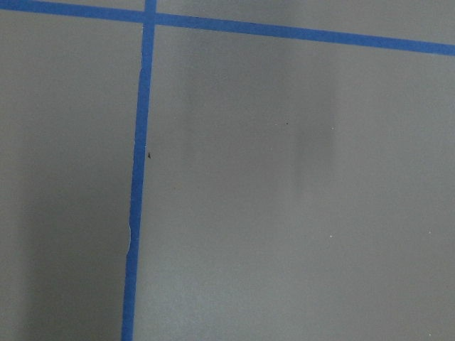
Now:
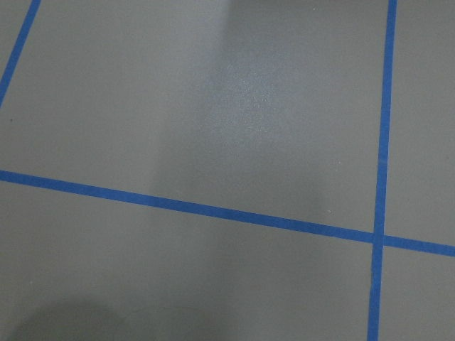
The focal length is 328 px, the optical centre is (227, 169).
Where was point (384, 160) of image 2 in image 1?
out of view
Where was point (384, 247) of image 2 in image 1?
[156, 26]
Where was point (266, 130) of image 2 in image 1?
out of view
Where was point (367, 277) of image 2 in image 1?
[136, 59]
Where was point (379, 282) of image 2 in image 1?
[150, 64]
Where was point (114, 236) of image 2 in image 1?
out of view
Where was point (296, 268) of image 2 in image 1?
[55, 55]
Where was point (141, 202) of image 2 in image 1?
out of view
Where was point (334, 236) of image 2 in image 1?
[98, 18]
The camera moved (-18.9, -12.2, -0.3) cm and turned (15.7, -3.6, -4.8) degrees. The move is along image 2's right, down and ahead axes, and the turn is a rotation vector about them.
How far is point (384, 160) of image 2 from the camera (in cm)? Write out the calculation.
In image 1: out of view, so can't triangulate
Estimated depth ≈ 33.9 cm
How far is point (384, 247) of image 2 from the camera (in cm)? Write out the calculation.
In image 1: (156, 26)
Lens distortion: small
Corrected for the turn = (156, 26) rotated by (-15.7, 3.6, 4.8) degrees = (189, 121)
Disparity in x = 189 − 384 = -195 px
Pixels from centre = 189 − 227 = -38 px
Depth = (focal length × move right − pixels from centre × move ahead) ÷ disparity = (328 × (-18.9) − (-38) × (-0.3)) ÷ (-195) = (-6199.2 − 11.4) ÷ (-195) = -6210.6 ÷ (-195) = 31.8 cm
